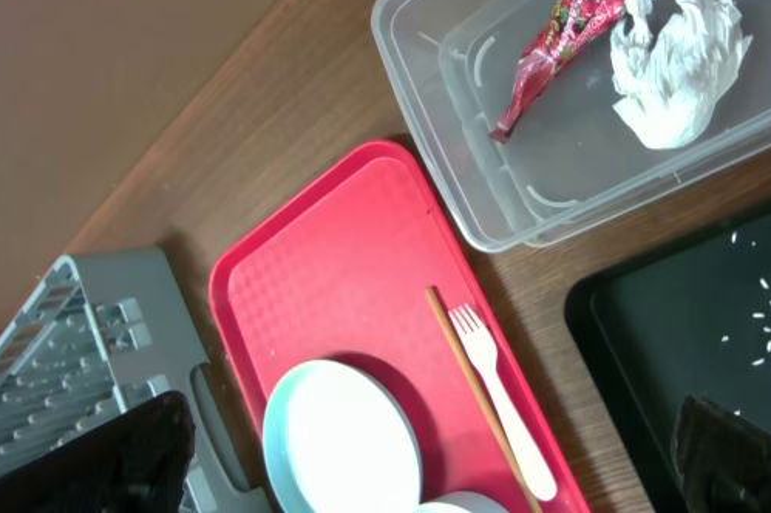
Q: If x were measured leftward from the right edge, which of the red wrapper and the image centre would have the higher x, the centre or the object?
A: The centre
Q: If a tool sits on the left side of the red wrapper in the camera's view and pushes it sideways, will the red wrapper move away from the gripper?
A: Yes
Q: From the viewpoint of someone looking out from the camera, is the white napkin at column 672, row 79 on their left or right?
A: Right
